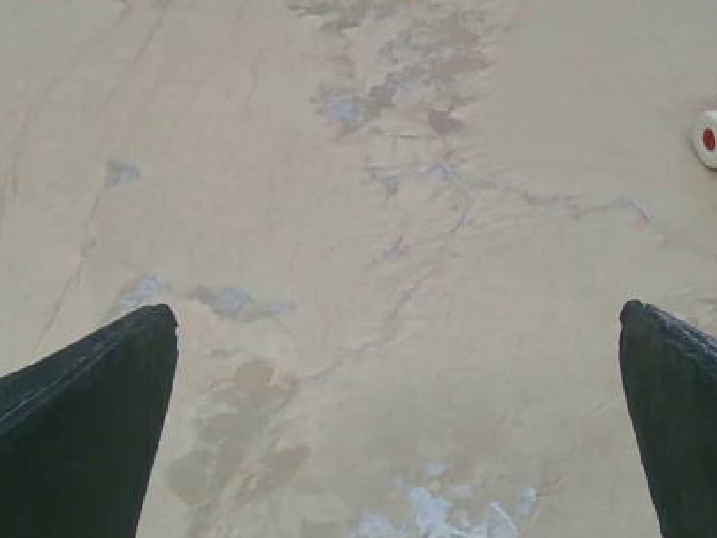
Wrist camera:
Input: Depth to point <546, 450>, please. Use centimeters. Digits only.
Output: 27.4
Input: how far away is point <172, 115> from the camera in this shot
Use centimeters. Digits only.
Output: 38.1
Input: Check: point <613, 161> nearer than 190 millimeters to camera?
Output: no
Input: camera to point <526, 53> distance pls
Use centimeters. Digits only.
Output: 40.9
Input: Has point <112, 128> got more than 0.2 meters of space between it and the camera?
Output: yes
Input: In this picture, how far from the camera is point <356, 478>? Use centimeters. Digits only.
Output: 26.9
